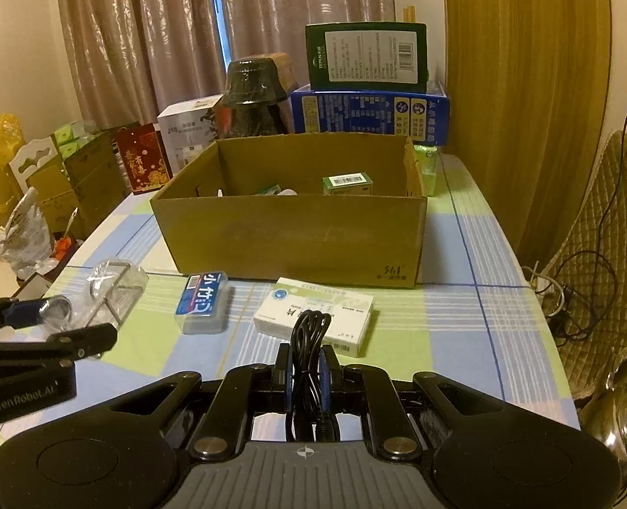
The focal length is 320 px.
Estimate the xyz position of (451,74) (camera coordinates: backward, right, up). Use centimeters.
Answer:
(-60.5, 31.5, 41.4)

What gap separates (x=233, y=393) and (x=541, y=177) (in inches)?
37.30

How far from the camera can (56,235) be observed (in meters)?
1.046

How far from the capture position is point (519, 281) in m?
0.383

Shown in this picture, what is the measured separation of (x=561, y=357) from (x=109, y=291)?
3.059 ft

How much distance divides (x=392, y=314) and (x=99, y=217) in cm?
132.1

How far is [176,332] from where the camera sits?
0.367 m

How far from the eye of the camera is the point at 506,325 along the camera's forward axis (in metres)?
0.331

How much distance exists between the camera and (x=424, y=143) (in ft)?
1.705

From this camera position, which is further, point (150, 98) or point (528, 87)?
point (150, 98)

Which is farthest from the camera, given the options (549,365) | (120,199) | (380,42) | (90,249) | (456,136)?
(120,199)

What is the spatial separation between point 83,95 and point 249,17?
3.646 feet

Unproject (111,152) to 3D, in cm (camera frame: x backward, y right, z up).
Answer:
(-126.7, -95.7, 50.3)

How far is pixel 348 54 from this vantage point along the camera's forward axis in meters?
0.464

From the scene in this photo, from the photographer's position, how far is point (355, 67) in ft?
1.561

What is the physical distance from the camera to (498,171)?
2.389 feet

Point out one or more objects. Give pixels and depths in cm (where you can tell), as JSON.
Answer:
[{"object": "blue-labelled case", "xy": [202, 302], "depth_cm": 36.3}, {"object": "bundled black cable", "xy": [308, 343]}, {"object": "white medicine box", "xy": [277, 312], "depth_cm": 35.2}, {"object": "green carton", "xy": [347, 184], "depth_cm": 37.5}, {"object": "worktop", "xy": [522, 322], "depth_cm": 33.0}]

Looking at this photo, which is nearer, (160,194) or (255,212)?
(255,212)
